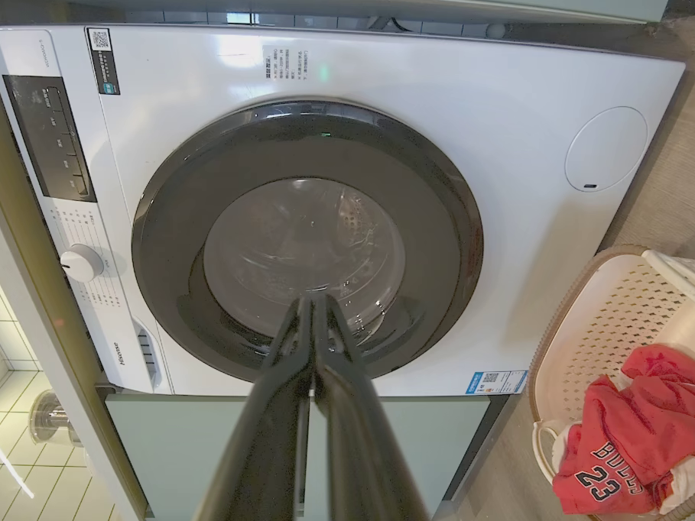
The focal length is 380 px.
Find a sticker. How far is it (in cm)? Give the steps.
Position in the image: (286, 59)
Edge pixels: (264, 63), (308, 63)
Span in pixels = 308 − 264 = 44 px
Real span ≈ 4.8 cm
Depth = focal length × real span / span in pixels = 380 × 4.8 / 44 = 41.5 cm
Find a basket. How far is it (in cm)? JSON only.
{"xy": [646, 298], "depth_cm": 46.1}
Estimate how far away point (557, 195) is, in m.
0.526
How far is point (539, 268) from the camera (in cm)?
59.6
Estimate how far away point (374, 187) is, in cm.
47.9
